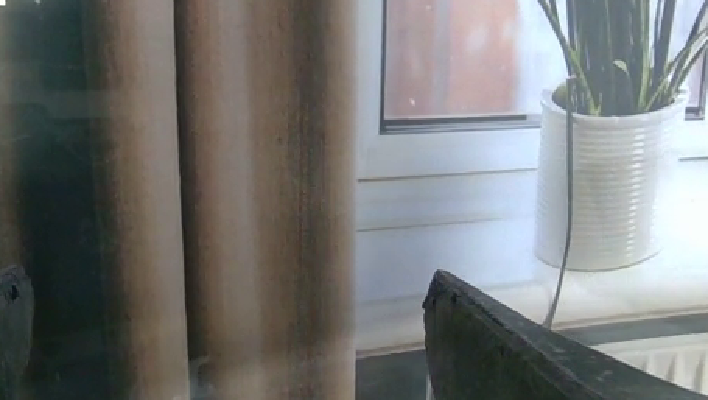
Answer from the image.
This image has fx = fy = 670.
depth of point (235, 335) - 16.6 cm
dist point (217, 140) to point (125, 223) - 2.8 cm
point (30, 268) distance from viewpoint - 14.2 cm
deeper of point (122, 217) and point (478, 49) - point (478, 49)
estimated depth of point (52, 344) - 14.7 cm
